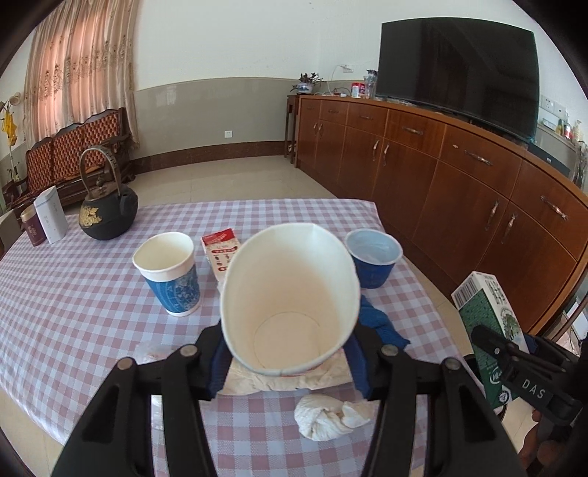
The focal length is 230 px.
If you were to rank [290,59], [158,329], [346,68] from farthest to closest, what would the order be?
1. [290,59]
2. [346,68]
3. [158,329]

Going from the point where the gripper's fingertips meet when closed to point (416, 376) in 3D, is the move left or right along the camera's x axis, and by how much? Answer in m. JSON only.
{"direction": "right", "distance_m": 0.044}

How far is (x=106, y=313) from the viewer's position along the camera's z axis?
22.9 cm

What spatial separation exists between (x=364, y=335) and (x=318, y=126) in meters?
1.904

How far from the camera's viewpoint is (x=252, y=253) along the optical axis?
10.9 centimetres

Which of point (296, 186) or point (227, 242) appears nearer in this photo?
point (227, 242)

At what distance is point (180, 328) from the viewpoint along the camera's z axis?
0.232 metres

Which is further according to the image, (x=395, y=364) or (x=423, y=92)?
(x=423, y=92)

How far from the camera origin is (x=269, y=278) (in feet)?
0.379

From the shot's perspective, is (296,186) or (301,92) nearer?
(296,186)

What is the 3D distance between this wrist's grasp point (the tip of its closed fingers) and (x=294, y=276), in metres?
0.024

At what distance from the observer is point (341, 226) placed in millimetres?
424

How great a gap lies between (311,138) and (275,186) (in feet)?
1.836

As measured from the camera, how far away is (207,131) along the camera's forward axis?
2.146m

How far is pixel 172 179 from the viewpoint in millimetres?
1911

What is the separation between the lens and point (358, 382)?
0.073 metres

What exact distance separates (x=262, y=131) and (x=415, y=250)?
2.150 meters

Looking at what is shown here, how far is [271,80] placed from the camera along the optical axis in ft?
6.516

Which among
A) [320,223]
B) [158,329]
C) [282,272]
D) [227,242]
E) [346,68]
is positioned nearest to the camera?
[282,272]

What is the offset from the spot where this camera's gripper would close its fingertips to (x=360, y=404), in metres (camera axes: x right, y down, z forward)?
(0.061, 0.095, 0.017)

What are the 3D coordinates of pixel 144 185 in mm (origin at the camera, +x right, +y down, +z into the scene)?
(-1399, -631, 1812)

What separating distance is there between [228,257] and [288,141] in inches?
95.74

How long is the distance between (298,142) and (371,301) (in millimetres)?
2099

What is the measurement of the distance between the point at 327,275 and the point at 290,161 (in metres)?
2.422

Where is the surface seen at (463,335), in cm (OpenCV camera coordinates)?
(76.3, 37.2, 69.2)

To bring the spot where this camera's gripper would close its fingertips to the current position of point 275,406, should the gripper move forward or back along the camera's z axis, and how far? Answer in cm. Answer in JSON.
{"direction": "forward", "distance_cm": 4.0}

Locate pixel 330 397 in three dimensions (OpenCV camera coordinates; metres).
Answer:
(0.038, 0.130, 0.165)
